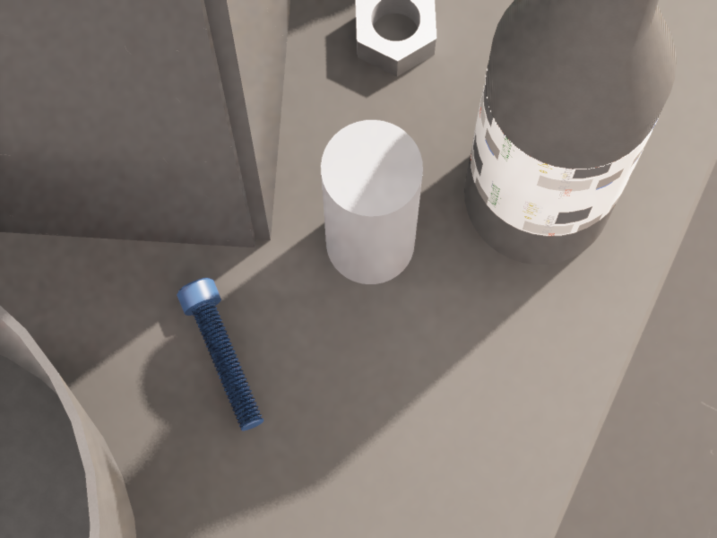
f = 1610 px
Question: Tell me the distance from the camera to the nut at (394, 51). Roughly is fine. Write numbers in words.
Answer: six hundred fifty-three millimetres

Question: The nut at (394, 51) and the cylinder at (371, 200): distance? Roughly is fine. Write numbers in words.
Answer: one hundred fourteen millimetres

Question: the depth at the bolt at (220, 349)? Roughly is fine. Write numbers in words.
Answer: six hundred twenty-four millimetres

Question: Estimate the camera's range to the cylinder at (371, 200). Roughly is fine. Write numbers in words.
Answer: five hundred fifty-nine millimetres

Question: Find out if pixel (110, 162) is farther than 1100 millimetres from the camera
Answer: no

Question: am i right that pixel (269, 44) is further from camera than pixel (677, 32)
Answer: no

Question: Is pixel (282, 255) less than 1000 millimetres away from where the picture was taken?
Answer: yes

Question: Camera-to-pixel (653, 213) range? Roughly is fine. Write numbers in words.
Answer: six hundred fifty-two millimetres

